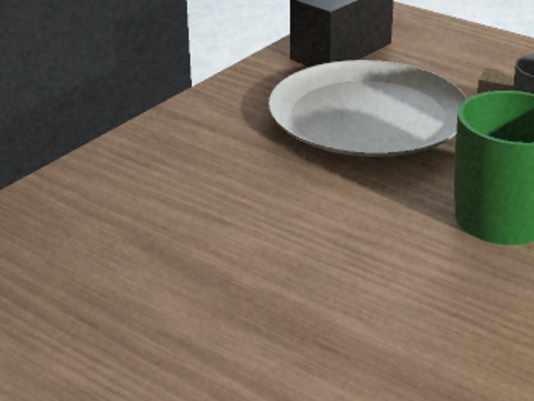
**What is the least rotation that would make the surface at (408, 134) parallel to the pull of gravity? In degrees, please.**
90°

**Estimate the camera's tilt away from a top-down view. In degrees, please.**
57°

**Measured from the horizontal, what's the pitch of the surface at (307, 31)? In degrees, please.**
90°

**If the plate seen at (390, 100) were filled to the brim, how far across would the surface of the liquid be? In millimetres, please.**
197 millimeters

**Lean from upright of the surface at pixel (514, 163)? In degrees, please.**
1°

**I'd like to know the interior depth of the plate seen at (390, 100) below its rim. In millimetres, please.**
14 millimeters

